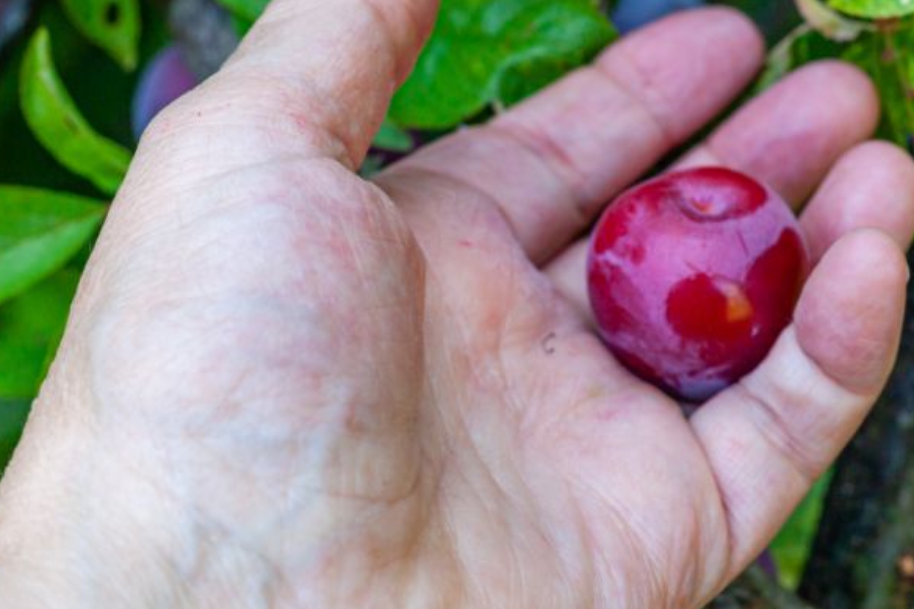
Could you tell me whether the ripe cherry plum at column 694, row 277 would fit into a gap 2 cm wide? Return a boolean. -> False
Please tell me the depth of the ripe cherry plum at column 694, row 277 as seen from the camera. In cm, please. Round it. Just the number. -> 33
